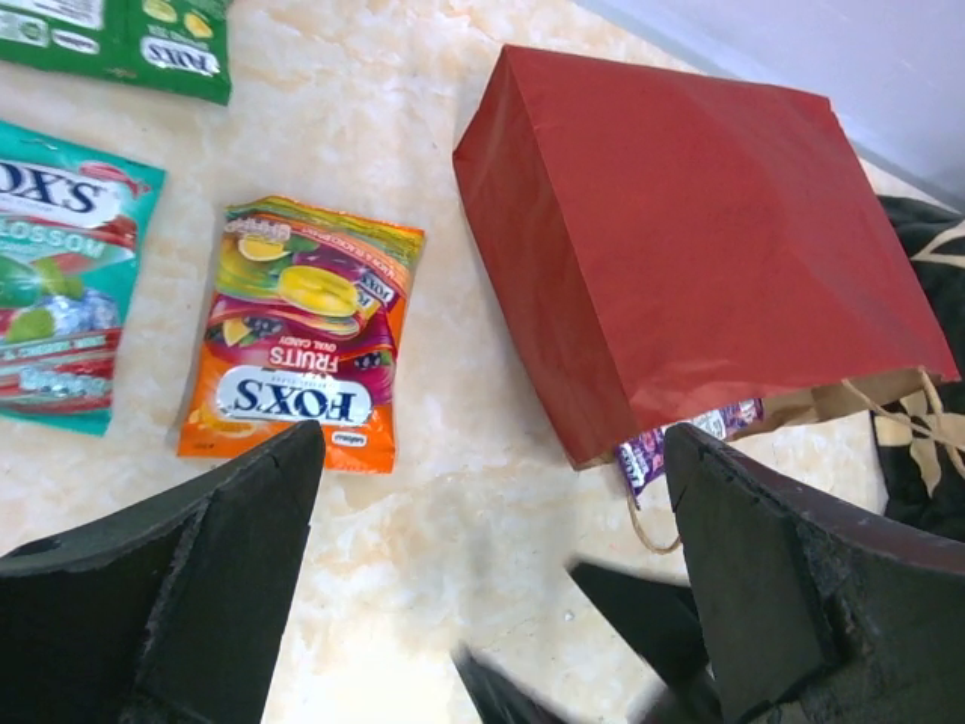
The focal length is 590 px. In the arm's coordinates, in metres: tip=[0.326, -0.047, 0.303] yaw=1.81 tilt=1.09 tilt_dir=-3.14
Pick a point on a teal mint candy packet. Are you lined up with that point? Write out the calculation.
Teal mint candy packet: at (79, 204)
Spot straight below the gripper: (329, 455)
Gap right in the picture: about -0.156 m
Gap up in the picture: about 0.143 m
Picture right, in the arm's axes = (cos(yaw), sin(yaw)) = (cos(1.81), sin(1.81)) = (-0.237, 0.972)
Picture up, in the arm's axes = (-sin(yaw), cos(yaw)) = (-0.972, -0.237)
Move = gap right * picture right + gap up * picture up = -0.156 * (-0.237, 0.972) + 0.143 * (-0.972, -0.237) = (-0.102, -0.186) m
Target = tip + move = (0.326, -0.047) + (-0.102, -0.186) = (0.224, -0.233) m
Distance to move = sqrt((-0.102)^2 + (-0.186)^2) = 0.212 m
Lined up (within 0.02 m)? 0.212 >= 0.02, so no
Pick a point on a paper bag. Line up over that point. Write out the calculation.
Paper bag: at (688, 245)
Spot straight below the gripper: (329, 455)
Gap right in the picture: about 0.176 m
Gap up in the picture: about 0.121 m
Picture right, in the arm's axes = (cos(yaw), sin(yaw)) = (cos(1.81), sin(1.81)) = (-0.237, 0.972)
Picture up, in the arm's axes = (-sin(yaw), cos(yaw)) = (-0.972, -0.237)
Move = gap right * picture right + gap up * picture up = 0.176 * (-0.237, 0.972) + 0.121 * (-0.972, -0.237) = (-0.159, 0.142) m
Target = tip + move = (0.326, -0.047) + (-0.159, 0.142) = (0.167, 0.095) m
Distance to move = sqrt((-0.159)^2 + 0.142^2) = 0.213 m
Lined up before moving (within 0.02 m)? 0.213 >= 0.02, so no
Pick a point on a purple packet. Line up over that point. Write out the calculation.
Purple packet: at (641, 453)
Spot straight below the gripper: (329, 455)
Gap right in the picture: about 0.249 m
Gap up in the picture: about 0.003 m
Picture right, in the arm's axes = (cos(yaw), sin(yaw)) = (cos(1.81), sin(1.81)) = (-0.237, 0.972)
Picture up, in the arm's axes = (-sin(yaw), cos(yaw)) = (-0.972, -0.237)
Move = gap right * picture right + gap up * picture up = 0.249 * (-0.237, 0.972) + 0.003 * (-0.972, -0.237) = (-0.062, 0.241) m
Target = tip + move = (0.326, -0.047) + (-0.062, 0.241) = (0.264, 0.194) m
Distance to move = sqrt((-0.062)^2 + 0.241^2) = 0.249 m
Lined up before moving (within 0.02 m)? 0.249 >= 0.02, so no
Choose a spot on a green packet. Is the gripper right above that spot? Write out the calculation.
Green packet: at (153, 44)
Spot straight below the gripper: (329, 455)
Gap right in the picture: about -0.127 m
Gap up in the picture: about 0.252 m
Picture right, in the arm's axes = (cos(yaw), sin(yaw)) = (cos(1.81), sin(1.81)) = (-0.237, 0.972)
Picture up, in the arm's axes = (-sin(yaw), cos(yaw)) = (-0.972, -0.237)
Move = gap right * picture right + gap up * picture up = -0.127 * (-0.237, 0.972) + 0.252 * (-0.972, -0.237) = (-0.215, -0.183) m
Target = tip + move = (0.326, -0.047) + (-0.215, -0.183) = (0.111, -0.230) m
Distance to move = sqrt((-0.215)^2 + (-0.183)^2) = 0.282 m
Lined up (within 0.02 m)? 0.282 >= 0.02, so no
